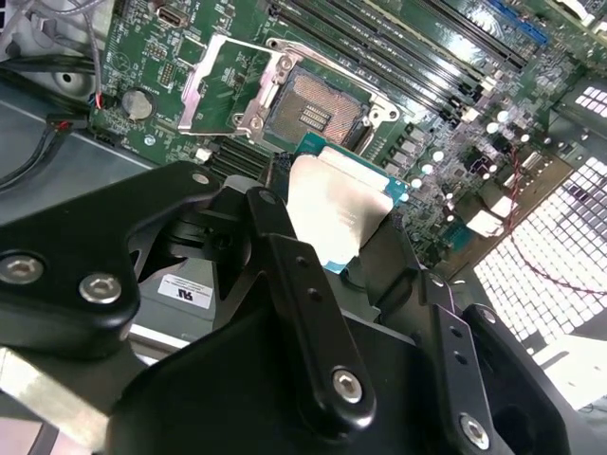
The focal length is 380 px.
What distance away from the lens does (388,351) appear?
0.290 ft

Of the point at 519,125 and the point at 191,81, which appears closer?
the point at 191,81

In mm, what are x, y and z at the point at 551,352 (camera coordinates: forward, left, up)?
(205, -137, -70)

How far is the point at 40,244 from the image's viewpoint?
0.065 m

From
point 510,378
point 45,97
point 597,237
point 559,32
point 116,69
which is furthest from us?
point 45,97

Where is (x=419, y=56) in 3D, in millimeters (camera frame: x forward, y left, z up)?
(241, -76, 109)

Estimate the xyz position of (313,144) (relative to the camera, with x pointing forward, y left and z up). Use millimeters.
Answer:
(141, -4, 30)

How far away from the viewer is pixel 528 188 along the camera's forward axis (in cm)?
27.6

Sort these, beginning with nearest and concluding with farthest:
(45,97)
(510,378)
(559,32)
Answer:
(510,378) < (559,32) < (45,97)

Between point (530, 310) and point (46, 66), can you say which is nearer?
point (530, 310)

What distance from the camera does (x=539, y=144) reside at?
27.3 centimetres

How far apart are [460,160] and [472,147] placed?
1.3 cm

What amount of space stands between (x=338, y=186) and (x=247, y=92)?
14.4 cm

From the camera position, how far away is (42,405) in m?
0.060

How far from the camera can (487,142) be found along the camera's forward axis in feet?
0.905

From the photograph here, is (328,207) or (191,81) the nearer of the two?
(328,207)

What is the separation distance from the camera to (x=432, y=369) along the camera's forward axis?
3.24 inches

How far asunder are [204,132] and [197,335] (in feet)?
0.488

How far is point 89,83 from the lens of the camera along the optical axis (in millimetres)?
271

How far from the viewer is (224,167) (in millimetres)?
287

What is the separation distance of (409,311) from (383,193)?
0.052 m

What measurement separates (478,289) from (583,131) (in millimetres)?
130

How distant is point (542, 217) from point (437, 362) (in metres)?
0.225
